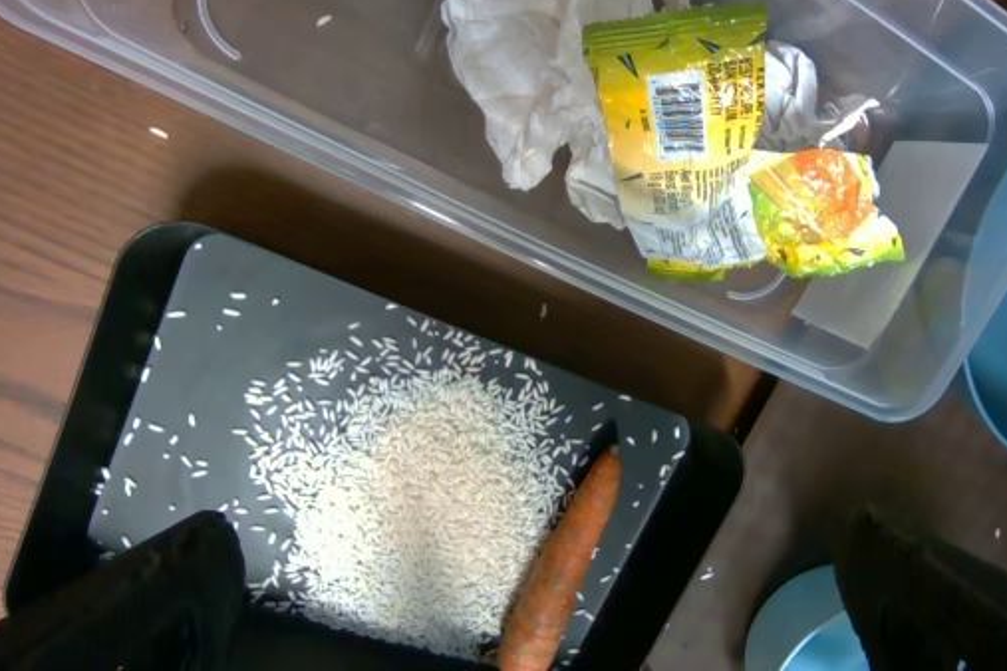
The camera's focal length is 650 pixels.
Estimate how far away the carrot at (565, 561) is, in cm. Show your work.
Real size ≈ 2.3 cm
Endpoints: (542, 552), (586, 570)
Size in the image = √((586 − 542)² + (570 − 552)²) = 48 px
Distance = focal length × real size / size in the image = 650 × 2.3 / 48 = 31.1 cm
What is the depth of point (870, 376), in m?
0.245
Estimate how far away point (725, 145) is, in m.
0.223
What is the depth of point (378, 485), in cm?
30.3
